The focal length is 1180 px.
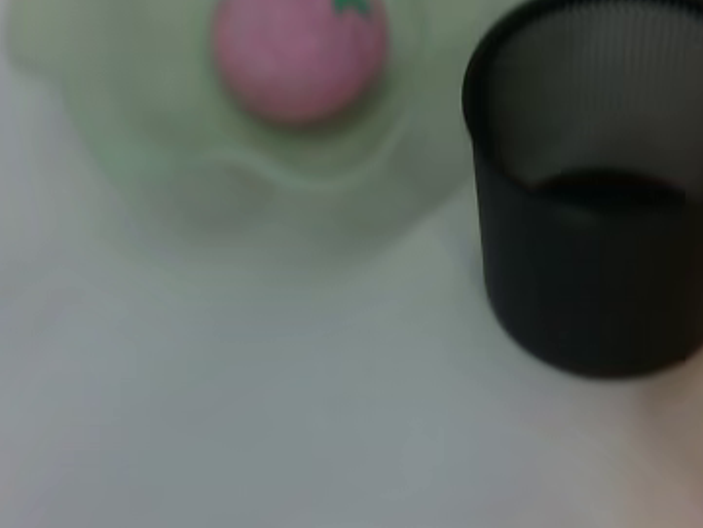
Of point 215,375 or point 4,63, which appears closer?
point 215,375

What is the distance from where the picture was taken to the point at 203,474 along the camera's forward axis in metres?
0.384

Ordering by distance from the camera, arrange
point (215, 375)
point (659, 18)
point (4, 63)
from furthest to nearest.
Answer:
point (4, 63)
point (215, 375)
point (659, 18)

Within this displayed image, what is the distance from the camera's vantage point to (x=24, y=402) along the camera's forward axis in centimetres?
40.6

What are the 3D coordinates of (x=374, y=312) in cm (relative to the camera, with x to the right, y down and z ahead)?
(0.8, 1.7, 40.6)

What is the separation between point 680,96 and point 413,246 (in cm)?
10.6

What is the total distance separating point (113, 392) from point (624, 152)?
0.192 meters

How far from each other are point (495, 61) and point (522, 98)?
29mm

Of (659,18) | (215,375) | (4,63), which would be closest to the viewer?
(659,18)

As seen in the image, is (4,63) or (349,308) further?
(4,63)

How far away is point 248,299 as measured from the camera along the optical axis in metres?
0.415

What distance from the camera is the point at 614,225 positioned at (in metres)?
0.298

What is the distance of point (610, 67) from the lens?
1.188 ft

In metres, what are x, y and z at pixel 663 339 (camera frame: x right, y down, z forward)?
(0.093, 0.023, 0.359)

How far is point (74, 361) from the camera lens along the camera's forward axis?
0.412 metres

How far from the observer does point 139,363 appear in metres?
0.408

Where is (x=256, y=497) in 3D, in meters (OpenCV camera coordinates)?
(-0.030, 0.074, 0.378)

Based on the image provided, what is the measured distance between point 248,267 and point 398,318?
0.193ft

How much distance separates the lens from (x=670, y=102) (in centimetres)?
36.8

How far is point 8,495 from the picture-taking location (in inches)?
15.34

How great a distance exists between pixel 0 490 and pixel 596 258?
21.0 centimetres

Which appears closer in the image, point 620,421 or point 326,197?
point 620,421

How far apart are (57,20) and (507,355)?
0.677 feet
